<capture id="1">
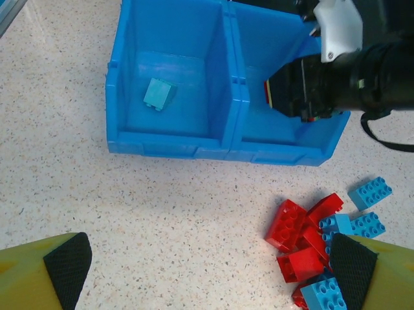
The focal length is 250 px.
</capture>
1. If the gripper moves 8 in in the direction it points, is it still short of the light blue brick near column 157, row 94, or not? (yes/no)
Yes.
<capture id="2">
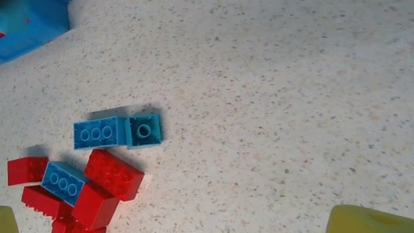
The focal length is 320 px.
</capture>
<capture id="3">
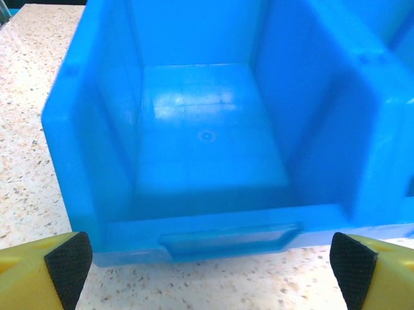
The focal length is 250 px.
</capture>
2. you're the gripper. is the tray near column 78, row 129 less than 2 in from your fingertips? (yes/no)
No.
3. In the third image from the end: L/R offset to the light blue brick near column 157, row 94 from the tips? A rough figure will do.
3 in left.
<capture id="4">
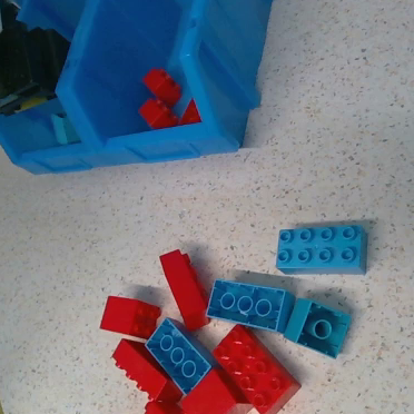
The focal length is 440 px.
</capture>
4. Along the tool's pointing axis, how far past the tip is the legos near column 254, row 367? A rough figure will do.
7 in.
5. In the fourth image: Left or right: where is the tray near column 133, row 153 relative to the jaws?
Left.
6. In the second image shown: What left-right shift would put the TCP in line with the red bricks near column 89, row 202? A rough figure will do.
3 in left.
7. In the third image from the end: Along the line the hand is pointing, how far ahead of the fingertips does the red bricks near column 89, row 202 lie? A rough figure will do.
7 in.
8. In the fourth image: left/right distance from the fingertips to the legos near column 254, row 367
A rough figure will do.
1 in right.
